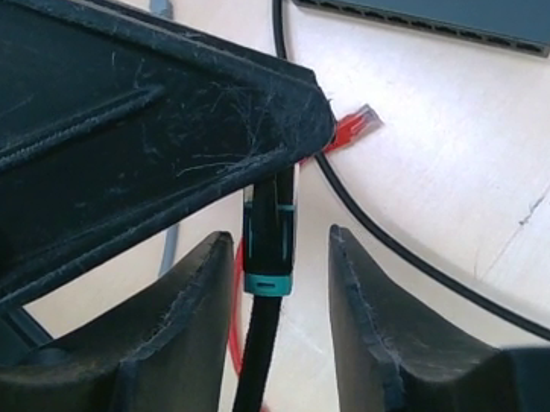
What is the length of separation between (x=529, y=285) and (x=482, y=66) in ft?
0.418

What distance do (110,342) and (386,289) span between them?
1.79 inches

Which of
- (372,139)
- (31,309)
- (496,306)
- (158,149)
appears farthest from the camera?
(31,309)

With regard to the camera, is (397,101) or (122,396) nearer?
(122,396)

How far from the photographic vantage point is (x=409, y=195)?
0.351 meters

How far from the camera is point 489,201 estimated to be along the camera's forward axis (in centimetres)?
33.7

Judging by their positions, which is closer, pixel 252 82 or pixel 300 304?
pixel 252 82

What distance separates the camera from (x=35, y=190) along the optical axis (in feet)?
0.364

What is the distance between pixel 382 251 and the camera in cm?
35.4

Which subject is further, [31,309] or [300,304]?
[31,309]

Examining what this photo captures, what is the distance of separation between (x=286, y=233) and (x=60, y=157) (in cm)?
5.2

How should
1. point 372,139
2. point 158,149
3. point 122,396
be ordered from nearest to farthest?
point 122,396, point 158,149, point 372,139

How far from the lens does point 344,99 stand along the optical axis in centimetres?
36.6

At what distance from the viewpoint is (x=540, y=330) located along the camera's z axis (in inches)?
12.35

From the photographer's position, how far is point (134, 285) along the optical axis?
40.5 cm

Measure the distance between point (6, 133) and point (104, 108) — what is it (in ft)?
0.057

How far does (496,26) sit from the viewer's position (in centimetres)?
31.7

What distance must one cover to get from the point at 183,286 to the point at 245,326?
280 millimetres

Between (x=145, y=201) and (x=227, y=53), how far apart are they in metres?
0.032

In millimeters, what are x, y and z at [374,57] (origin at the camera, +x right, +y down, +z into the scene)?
(61, -92, 362)

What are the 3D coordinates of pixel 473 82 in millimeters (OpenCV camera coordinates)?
(116, -72, 343)

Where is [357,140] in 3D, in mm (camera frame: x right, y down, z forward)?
(50, -40, 362)

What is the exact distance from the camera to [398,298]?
0.321 feet
